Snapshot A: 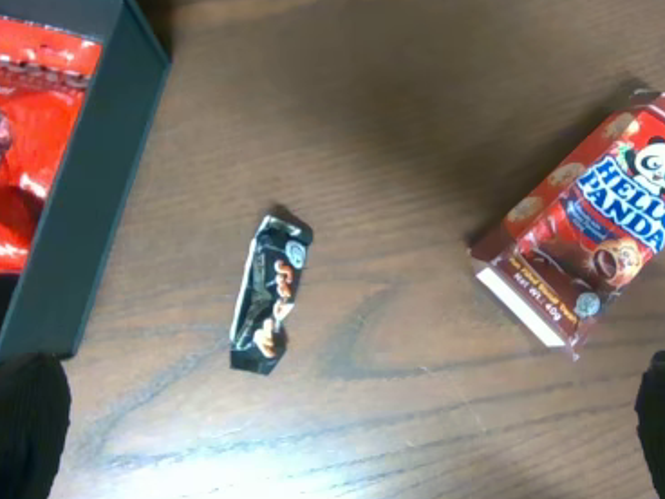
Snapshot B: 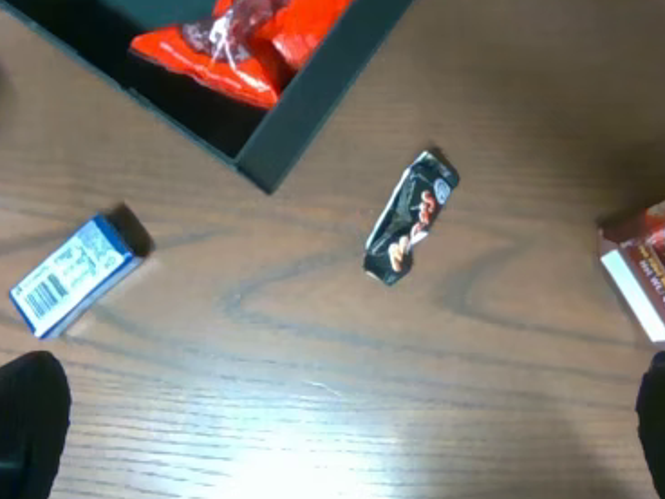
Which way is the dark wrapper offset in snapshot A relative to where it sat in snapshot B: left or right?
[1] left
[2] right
1
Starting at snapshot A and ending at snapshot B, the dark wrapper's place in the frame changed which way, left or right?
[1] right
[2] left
1
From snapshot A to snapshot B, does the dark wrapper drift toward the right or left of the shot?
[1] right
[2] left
1
